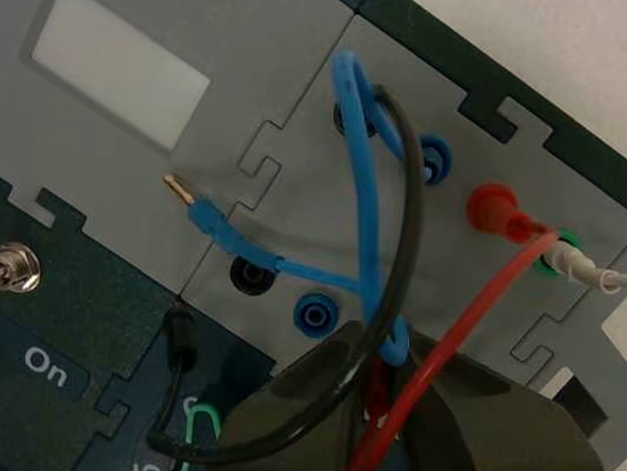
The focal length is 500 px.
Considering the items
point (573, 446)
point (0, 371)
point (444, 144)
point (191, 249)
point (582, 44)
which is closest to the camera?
point (573, 446)

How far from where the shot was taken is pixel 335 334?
122mm

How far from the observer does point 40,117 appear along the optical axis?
0.154 m

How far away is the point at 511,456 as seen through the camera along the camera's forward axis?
6.8cm

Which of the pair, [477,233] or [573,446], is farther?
[477,233]

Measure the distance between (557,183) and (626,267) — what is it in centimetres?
3.3

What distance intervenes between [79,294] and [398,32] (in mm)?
127

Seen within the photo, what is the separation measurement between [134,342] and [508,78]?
0.139 metres

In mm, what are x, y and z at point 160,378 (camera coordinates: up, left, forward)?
(-48, 51, 168)

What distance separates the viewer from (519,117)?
13.3cm

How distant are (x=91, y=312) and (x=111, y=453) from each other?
54 mm

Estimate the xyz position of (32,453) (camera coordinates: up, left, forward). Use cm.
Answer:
(-7.9, 10.2, 18.3)

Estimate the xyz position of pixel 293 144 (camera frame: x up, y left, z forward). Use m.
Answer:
(0.026, 0.005, 0.144)

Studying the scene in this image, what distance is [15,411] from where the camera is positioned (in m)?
0.180

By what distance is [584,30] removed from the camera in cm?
20.1

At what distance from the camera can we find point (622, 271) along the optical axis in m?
0.137

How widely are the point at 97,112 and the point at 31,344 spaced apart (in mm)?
83

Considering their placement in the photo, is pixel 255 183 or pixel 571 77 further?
pixel 571 77

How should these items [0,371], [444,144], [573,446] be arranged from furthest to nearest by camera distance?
1. [0,371]
2. [444,144]
3. [573,446]

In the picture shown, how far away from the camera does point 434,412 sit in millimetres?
86

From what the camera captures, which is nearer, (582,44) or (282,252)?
(282,252)

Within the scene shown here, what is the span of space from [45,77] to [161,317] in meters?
0.079

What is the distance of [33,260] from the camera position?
16.4 centimetres
